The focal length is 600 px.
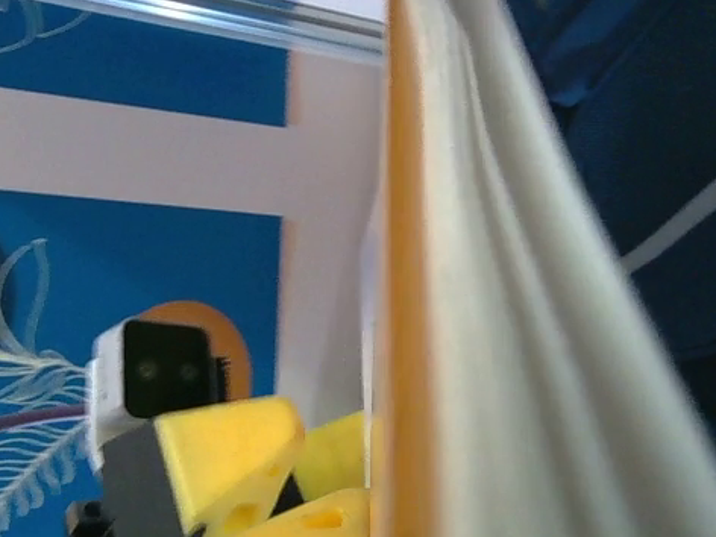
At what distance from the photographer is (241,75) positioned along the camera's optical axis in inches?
28.20

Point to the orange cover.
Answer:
(402,322)

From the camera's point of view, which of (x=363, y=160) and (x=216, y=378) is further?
(x=363, y=160)

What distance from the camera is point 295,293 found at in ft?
2.302

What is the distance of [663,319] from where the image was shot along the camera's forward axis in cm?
26.2

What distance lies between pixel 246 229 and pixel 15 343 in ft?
0.870

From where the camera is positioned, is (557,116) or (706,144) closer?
(706,144)

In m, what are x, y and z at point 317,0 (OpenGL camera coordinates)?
(-0.046, 0.309, -0.709)

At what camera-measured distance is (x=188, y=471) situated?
0.495ft

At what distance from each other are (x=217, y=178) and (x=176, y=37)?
0.550 feet

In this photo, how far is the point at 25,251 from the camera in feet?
2.022

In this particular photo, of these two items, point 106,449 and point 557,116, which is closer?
point 106,449

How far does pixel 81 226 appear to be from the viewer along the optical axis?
0.637 meters

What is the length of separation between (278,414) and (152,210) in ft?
1.801

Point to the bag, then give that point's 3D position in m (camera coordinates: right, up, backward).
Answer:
(703, 140), at (0.143, 0.053, -0.247)

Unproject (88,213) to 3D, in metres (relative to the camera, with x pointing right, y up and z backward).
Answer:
(-0.286, 0.058, -0.641)

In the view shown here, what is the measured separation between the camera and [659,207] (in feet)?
0.883

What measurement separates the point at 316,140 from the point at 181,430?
0.610m

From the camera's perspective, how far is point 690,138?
25.4 centimetres
